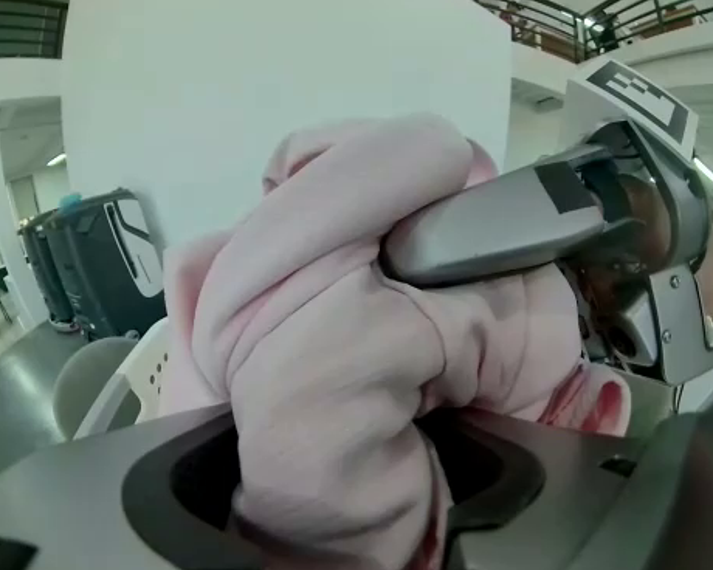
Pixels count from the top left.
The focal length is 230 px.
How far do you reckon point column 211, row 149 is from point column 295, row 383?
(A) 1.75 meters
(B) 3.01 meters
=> A
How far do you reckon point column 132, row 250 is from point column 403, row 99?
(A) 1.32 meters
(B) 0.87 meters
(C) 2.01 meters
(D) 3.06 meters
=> C
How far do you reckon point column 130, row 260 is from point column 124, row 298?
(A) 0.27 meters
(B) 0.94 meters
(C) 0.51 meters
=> A
